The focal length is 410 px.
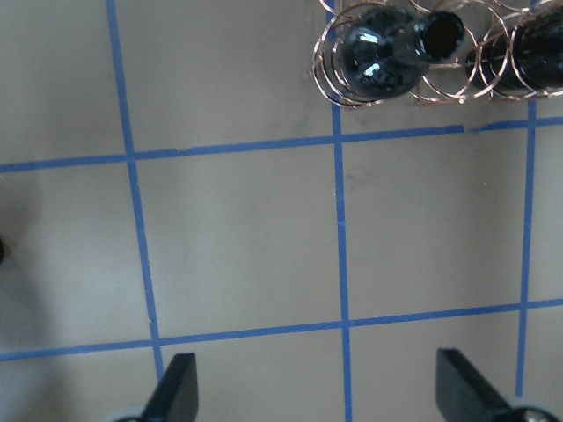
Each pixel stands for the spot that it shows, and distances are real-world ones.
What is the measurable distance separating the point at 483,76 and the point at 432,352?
0.354 meters

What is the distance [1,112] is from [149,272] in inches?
9.78

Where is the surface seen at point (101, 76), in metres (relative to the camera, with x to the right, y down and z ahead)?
(-0.205, -0.153, 0.462)

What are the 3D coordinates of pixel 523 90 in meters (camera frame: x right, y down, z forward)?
(0.266, -0.133, 0.451)

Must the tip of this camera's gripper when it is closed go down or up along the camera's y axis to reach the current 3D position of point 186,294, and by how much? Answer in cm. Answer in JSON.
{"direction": "down", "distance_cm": 4.7}

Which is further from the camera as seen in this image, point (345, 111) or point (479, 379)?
point (345, 111)

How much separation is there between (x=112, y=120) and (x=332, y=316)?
14.23 inches

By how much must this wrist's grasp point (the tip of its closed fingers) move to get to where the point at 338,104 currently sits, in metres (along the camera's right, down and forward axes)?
(0.047, -0.172, 0.277)

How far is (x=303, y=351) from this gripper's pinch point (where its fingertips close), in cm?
40.1

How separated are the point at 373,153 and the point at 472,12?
0.635ft

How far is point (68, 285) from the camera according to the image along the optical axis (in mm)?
507

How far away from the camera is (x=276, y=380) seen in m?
0.546

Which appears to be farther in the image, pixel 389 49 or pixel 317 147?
pixel 317 147

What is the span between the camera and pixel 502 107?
0.490m

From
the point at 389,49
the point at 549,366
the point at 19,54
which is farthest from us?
the point at 549,366

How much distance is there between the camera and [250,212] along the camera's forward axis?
50.0 cm

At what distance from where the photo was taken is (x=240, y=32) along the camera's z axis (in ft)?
1.509

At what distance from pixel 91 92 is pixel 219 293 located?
0.920 ft

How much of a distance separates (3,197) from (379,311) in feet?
1.583

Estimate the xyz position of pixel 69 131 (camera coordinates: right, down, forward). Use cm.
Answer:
(-24.7, -9.2, 47.2)

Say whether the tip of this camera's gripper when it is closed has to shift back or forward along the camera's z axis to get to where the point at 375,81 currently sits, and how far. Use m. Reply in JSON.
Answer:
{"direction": "forward", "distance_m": 0.154}

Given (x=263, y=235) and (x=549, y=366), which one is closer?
(x=263, y=235)

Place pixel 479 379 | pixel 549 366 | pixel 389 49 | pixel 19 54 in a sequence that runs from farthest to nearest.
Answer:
pixel 549 366 → pixel 19 54 → pixel 389 49 → pixel 479 379

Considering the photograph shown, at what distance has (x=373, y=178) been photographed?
0.499m

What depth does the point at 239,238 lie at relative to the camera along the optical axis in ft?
1.660

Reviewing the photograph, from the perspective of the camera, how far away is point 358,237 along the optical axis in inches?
20.20

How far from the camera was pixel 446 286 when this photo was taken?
0.532m
